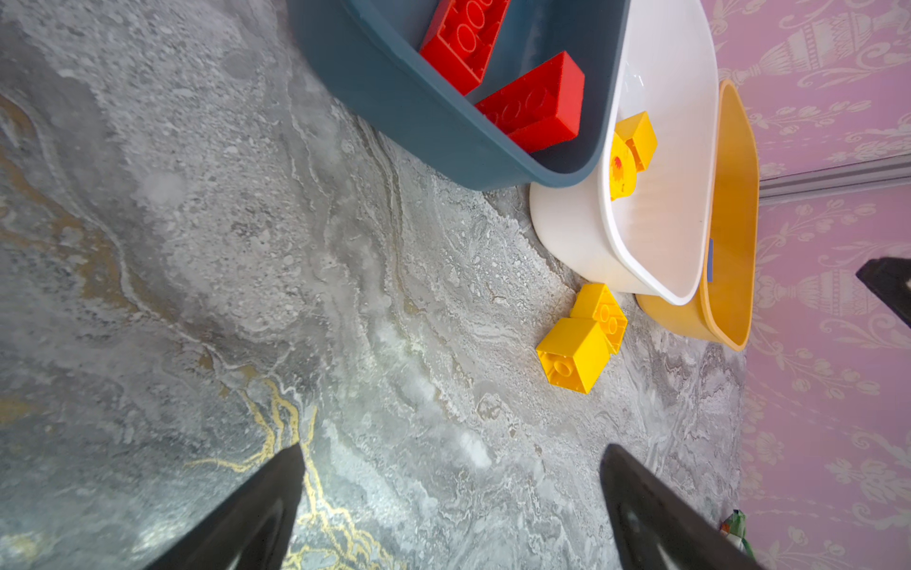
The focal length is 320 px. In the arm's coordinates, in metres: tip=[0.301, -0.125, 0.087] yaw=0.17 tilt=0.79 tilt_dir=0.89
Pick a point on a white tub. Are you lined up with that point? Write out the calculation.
White tub: pixel (672, 72)
Going straight down, the gripper lands at: (352, 395)
Gap right in the image ≈ 0.300 m
Gap up in the image ≈ 0.243 m
Image right, in the arm's axes = (cos(yaw), sin(yaw)) = (cos(0.17), sin(0.17)) = (0.986, 0.169)
Image up, in the arm's axes = (-sin(yaw), cos(yaw)) = (-0.169, 0.986)
Move = gap right × image right + gap up × image up = 0.300 × (0.986, 0.169) + 0.243 × (-0.169, 0.986) = (0.255, 0.290) m
New position = tip + move = (0.301, -0.125) + (0.255, 0.290) = (0.556, 0.165) m
Length of the move = √(0.255² + 0.290²) = 0.386 m
Lined up (within 0.02 m)? 0.386 ≥ 0.02, so no
